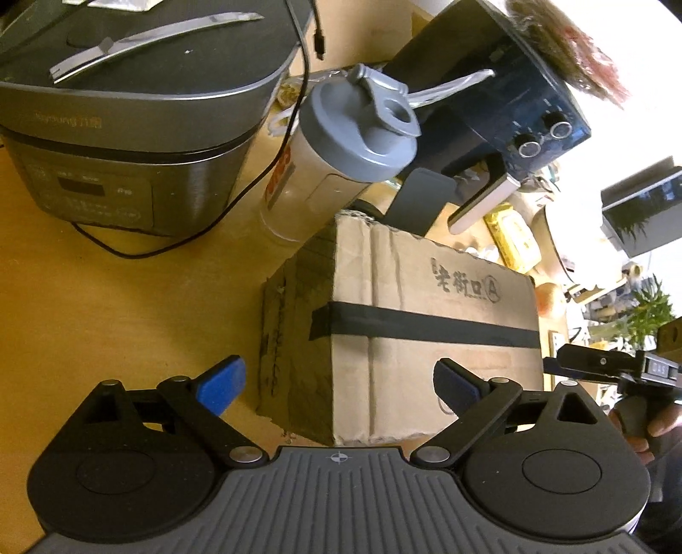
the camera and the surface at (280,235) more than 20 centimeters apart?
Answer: Yes.
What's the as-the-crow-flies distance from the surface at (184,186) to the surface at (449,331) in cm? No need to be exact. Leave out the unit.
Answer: 19
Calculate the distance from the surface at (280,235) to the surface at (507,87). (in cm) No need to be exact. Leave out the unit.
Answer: 31
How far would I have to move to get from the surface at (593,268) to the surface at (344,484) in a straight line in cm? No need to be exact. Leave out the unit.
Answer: 68
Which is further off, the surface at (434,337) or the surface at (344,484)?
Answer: surface at (434,337)
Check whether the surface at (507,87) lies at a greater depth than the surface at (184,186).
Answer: Yes.
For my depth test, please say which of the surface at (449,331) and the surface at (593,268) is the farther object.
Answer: surface at (593,268)
